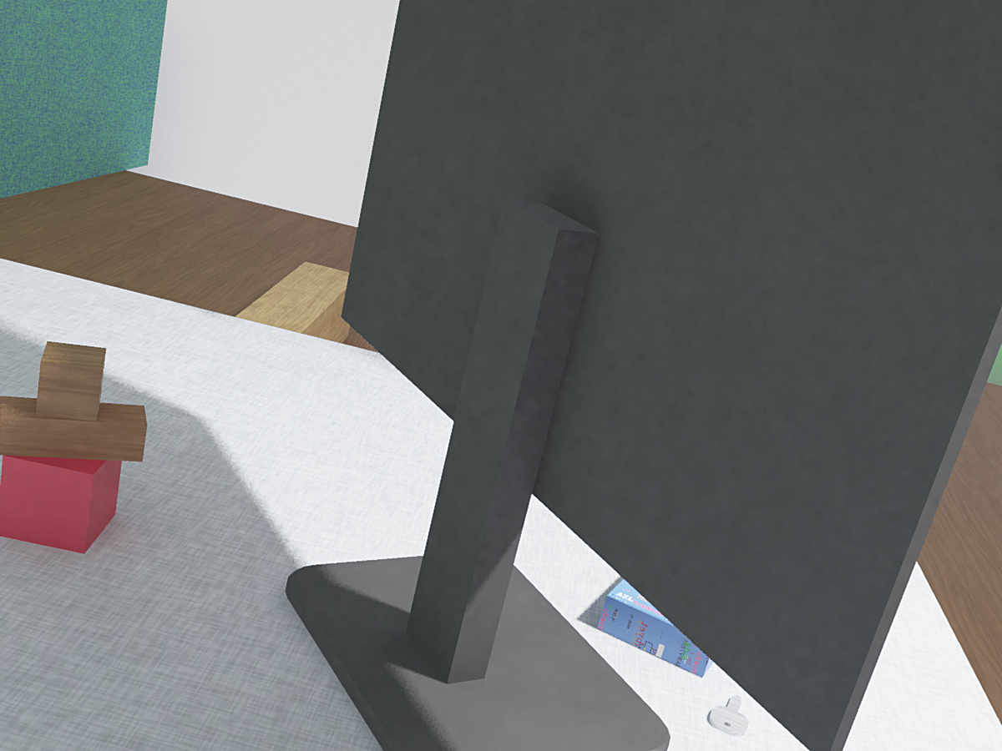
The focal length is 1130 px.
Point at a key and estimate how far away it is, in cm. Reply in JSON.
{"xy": [730, 718], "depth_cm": 69.1}
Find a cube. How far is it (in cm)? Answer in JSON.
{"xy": [58, 500], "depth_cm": 69.5}
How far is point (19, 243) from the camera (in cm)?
374.4
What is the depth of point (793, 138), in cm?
46.5
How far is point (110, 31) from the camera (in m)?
4.609
